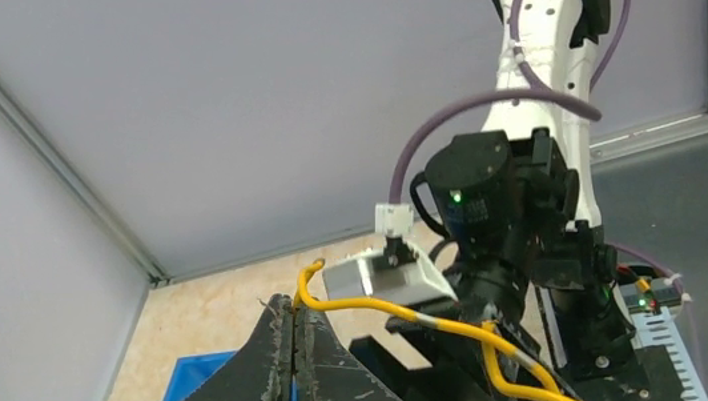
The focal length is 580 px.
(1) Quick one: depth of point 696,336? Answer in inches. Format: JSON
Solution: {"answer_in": 25.6}
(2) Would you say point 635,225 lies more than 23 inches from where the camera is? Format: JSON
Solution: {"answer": true}
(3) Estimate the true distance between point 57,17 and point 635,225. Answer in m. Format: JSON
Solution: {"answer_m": 0.861}
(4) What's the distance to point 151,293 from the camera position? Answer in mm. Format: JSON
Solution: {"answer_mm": 1099}
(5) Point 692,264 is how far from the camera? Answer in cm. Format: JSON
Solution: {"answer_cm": 71.9}
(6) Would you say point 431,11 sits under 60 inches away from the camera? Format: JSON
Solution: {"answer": true}
